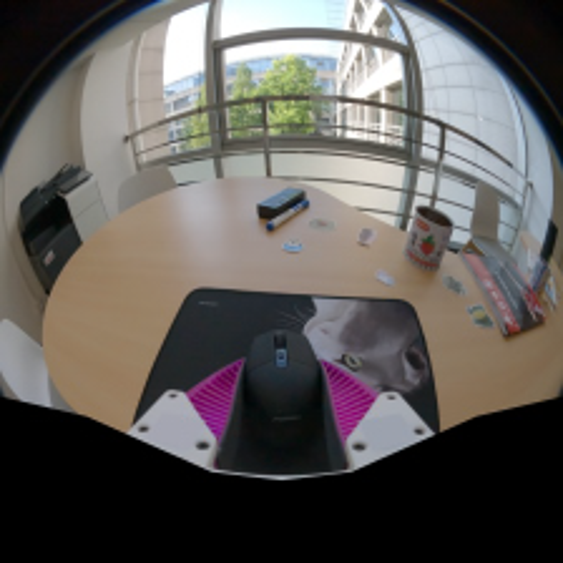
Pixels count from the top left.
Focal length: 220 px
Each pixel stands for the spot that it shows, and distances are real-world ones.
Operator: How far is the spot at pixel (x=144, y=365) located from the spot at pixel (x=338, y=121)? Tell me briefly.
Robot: Around 1648 mm.
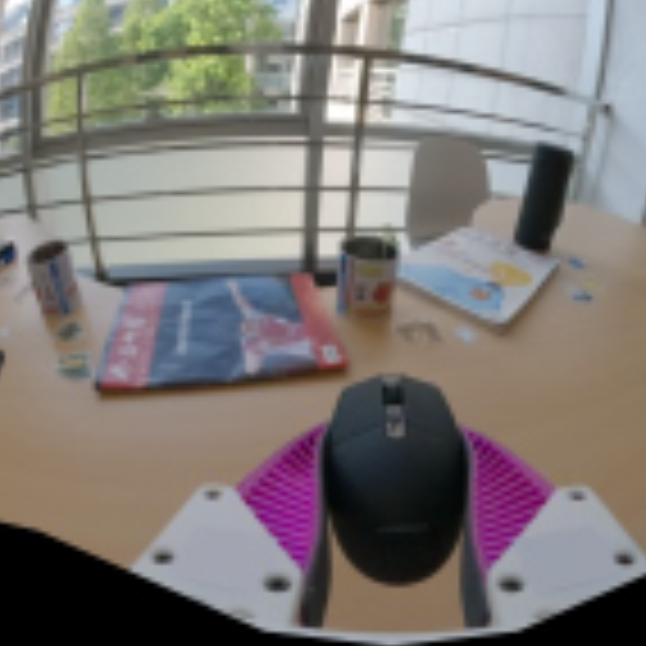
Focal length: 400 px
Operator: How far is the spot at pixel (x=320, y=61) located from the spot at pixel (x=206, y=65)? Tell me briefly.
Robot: Around 498 mm.
